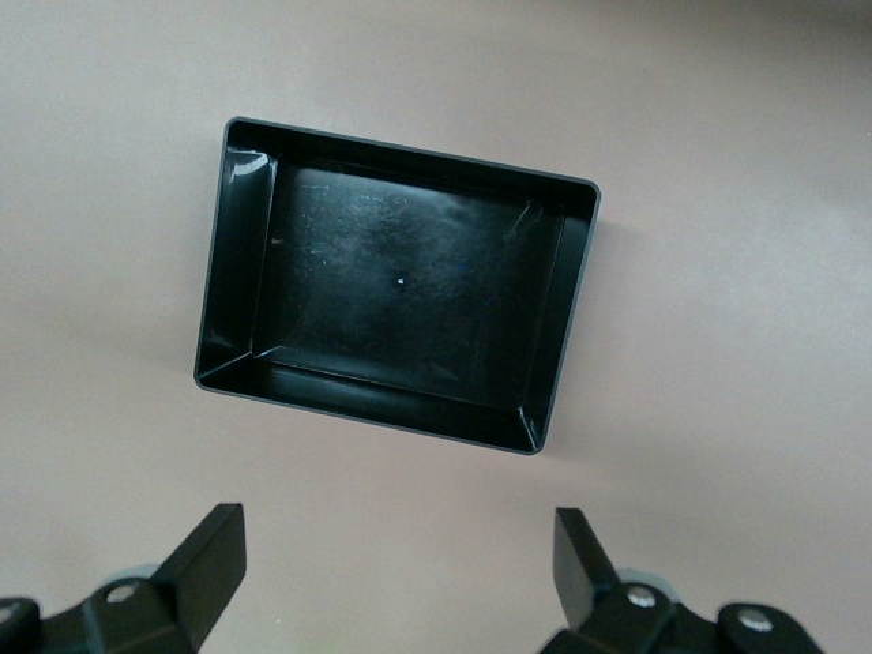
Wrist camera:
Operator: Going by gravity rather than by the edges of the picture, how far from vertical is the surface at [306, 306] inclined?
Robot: Around 90°.
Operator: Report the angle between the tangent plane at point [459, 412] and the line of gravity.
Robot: Around 3°.
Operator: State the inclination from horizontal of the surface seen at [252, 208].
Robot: Around 86°.
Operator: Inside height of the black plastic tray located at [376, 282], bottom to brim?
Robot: Around 0.095 m.
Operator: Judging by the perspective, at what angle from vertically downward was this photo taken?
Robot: Around 8°.
